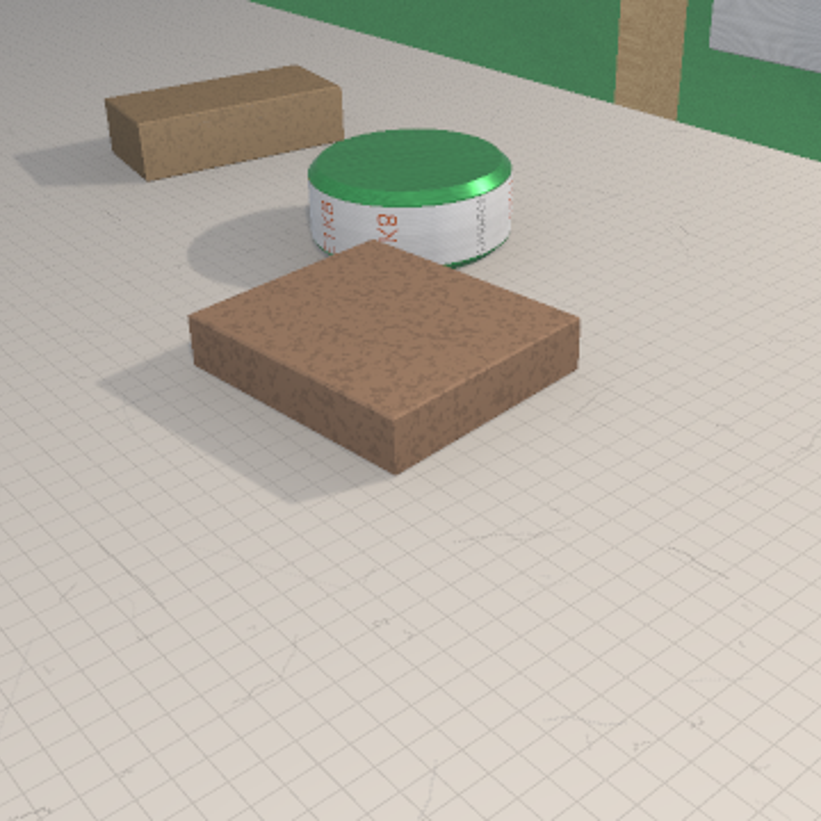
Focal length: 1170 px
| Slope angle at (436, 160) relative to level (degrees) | 0 deg |
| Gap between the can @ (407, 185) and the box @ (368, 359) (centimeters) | 0.9 centimeters |
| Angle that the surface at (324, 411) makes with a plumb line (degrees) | 0 deg |
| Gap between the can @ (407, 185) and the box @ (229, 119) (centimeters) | 8.7 centimeters |
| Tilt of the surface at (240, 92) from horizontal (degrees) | 1 deg |
